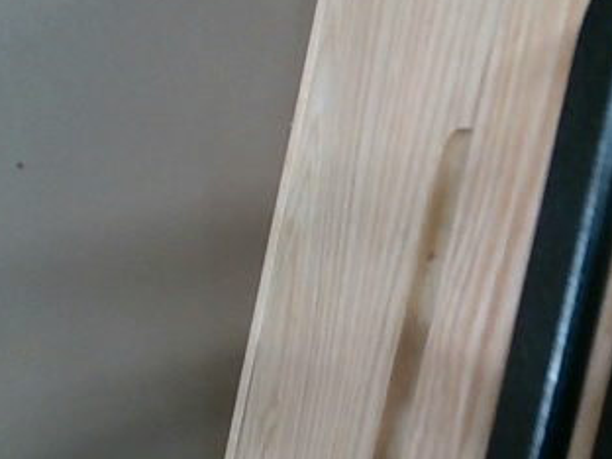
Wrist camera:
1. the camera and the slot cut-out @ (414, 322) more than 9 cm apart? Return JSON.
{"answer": true}
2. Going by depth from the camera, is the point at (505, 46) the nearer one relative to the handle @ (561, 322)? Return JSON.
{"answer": false}
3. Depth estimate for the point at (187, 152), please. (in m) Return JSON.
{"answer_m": 0.336}
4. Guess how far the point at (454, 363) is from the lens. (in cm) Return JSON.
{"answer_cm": 18.7}
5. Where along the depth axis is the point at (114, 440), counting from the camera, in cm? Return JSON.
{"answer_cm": 35.0}
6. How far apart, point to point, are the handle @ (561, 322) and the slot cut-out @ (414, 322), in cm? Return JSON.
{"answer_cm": 11.8}
